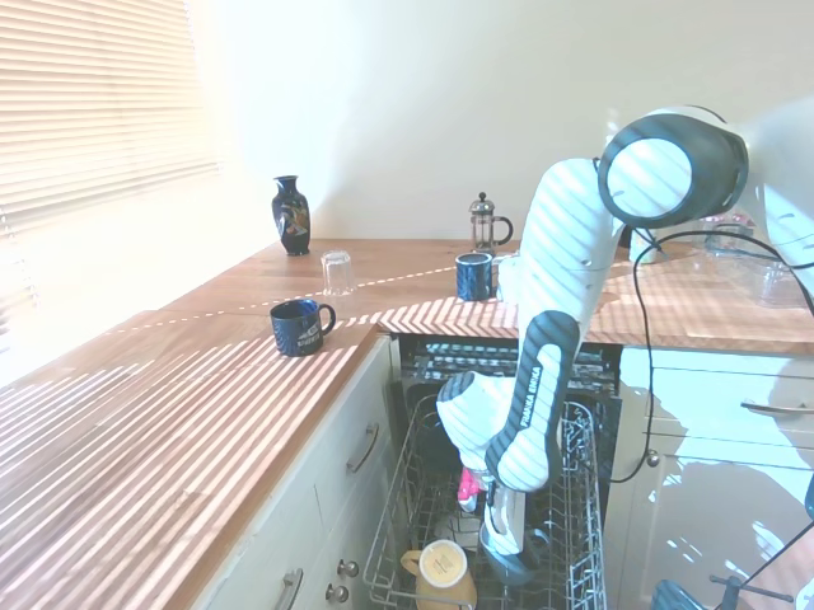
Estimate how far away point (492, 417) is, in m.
0.751
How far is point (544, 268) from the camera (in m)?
0.608
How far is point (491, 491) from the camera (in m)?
0.760
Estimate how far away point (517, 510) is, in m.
0.790
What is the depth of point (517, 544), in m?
0.744
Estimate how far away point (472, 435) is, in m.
0.744
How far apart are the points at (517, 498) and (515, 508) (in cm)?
2.2
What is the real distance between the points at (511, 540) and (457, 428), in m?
0.180
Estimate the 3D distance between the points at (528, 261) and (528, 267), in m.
0.008
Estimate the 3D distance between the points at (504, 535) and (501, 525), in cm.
1.7
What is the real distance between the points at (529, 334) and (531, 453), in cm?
15.1
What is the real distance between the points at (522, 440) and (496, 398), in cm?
11.1
